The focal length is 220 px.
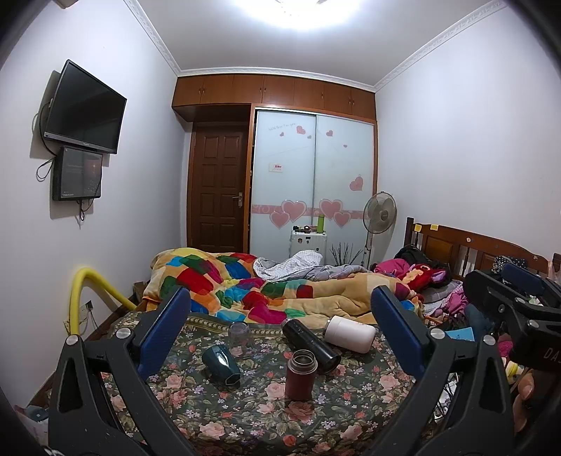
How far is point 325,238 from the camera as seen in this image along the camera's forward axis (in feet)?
6.973

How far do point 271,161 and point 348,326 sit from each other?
82.41 inches

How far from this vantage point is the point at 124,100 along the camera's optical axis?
1.066m

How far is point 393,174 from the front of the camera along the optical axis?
2066mm

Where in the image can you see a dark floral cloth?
[245, 414]

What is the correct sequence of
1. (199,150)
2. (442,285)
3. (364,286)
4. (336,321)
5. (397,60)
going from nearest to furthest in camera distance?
(336,321) < (364,286) < (442,285) < (397,60) < (199,150)

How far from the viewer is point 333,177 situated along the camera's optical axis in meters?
2.408

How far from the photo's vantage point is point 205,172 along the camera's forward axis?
9.323 feet

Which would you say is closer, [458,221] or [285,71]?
[458,221]

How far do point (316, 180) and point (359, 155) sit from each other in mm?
645

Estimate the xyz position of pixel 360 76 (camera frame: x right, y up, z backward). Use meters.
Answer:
(0.967, 1.825, -2.039)

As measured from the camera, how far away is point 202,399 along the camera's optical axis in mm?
328

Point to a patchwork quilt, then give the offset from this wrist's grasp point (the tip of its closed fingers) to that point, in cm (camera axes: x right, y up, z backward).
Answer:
(224,284), offset (-29.7, -27.4, -95.7)

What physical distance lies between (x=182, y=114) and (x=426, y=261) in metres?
3.123

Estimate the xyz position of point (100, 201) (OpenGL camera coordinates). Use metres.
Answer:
(-1.266, 0.170, -1.107)

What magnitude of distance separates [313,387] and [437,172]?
173.2 cm

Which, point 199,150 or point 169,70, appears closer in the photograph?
point 169,70

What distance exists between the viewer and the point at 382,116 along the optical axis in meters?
2.181

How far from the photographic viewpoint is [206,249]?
2980 mm
